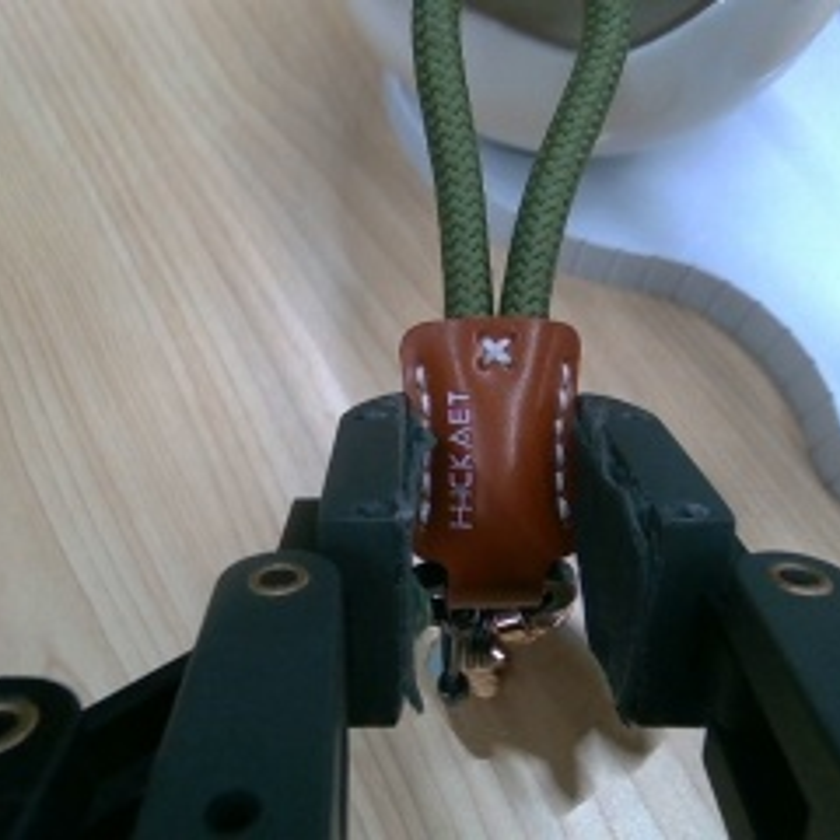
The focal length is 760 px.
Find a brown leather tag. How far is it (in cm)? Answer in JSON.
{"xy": [488, 365], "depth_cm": 9.9}
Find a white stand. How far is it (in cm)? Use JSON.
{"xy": [729, 218], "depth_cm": 21.9}
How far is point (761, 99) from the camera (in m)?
0.24
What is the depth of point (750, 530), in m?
0.19
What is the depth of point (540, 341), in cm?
10.0
